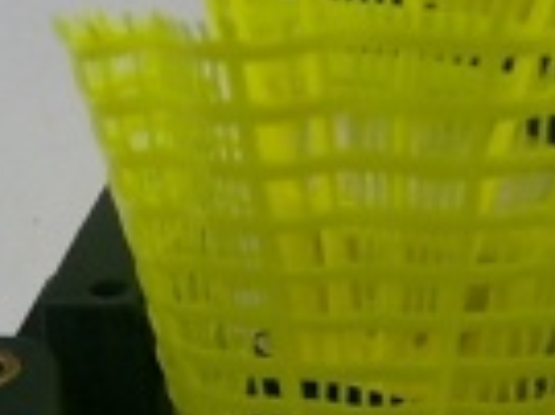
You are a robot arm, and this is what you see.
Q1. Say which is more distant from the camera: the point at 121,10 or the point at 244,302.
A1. the point at 121,10

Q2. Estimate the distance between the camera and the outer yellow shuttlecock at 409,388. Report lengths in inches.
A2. 2.6 inches

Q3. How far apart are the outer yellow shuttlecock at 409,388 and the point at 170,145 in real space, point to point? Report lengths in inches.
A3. 1.0 inches

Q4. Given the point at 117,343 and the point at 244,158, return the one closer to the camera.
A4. the point at 244,158

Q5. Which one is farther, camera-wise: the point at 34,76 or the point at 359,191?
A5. the point at 34,76

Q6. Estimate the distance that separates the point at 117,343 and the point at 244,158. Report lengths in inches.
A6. 1.2 inches

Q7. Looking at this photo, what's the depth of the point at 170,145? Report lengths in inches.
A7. 2.5 inches

